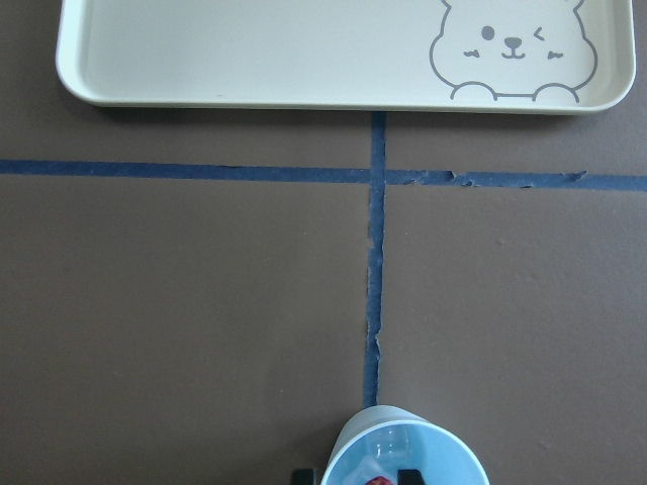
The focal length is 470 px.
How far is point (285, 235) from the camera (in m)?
0.303
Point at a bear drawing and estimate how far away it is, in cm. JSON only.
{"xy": [514, 66], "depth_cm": 31.5}
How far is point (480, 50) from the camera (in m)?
0.316
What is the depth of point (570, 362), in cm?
29.1
